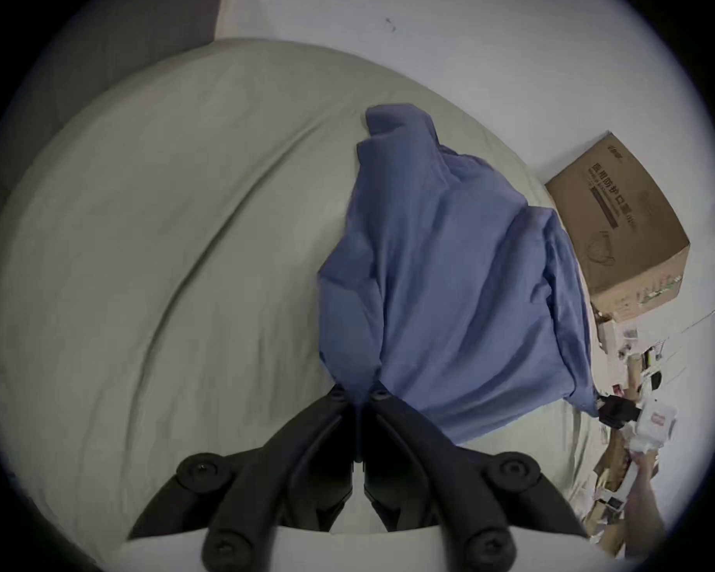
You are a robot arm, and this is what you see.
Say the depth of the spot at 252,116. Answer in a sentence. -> I'd estimate 0.153 metres.
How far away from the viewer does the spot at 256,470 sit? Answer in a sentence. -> I'd estimate 0.042 metres.
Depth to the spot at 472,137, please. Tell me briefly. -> Estimated at 0.384 metres.
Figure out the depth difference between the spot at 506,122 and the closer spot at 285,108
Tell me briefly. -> 0.396 metres, approximately.
